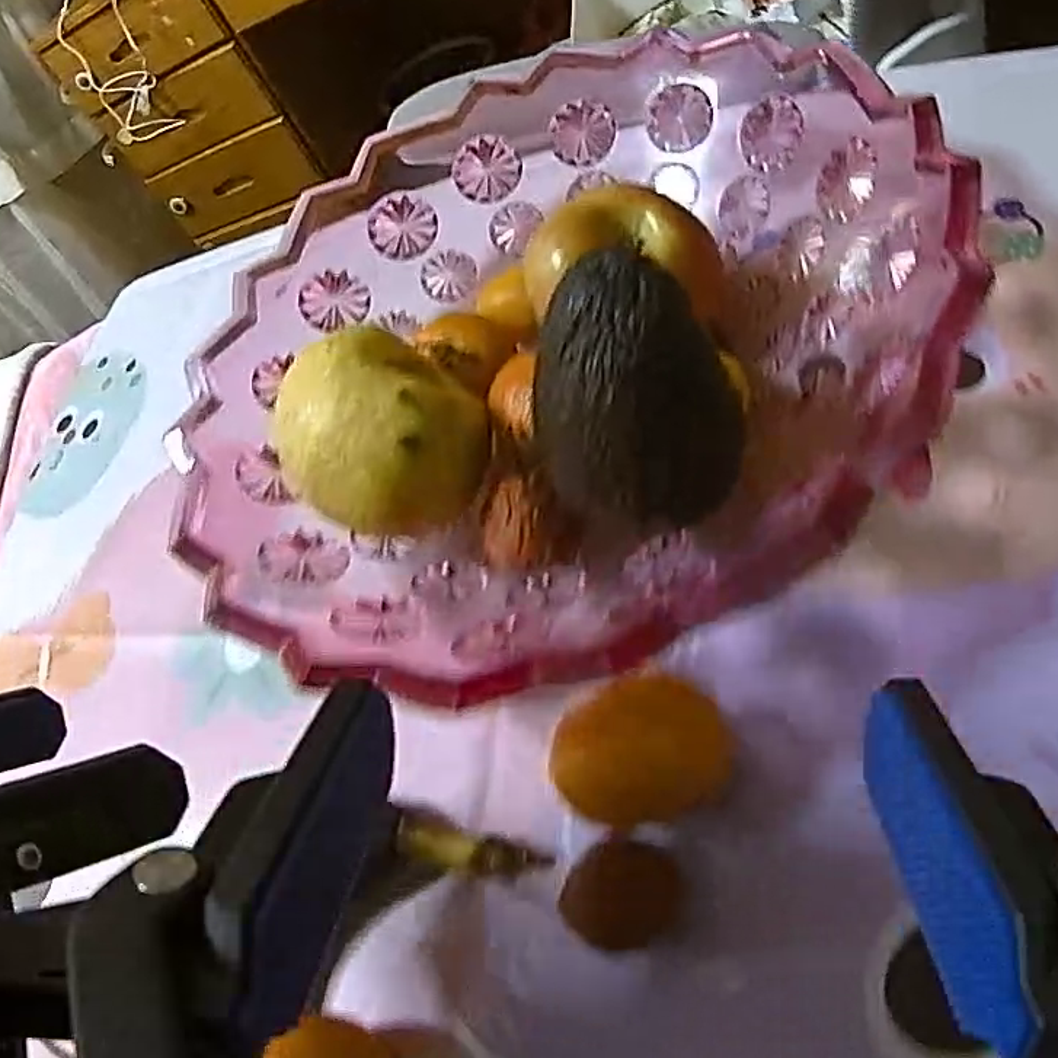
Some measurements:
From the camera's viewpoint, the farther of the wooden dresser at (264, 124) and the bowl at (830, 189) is the wooden dresser.
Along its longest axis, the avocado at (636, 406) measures 7.2cm.
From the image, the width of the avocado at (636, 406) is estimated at 5.1cm.
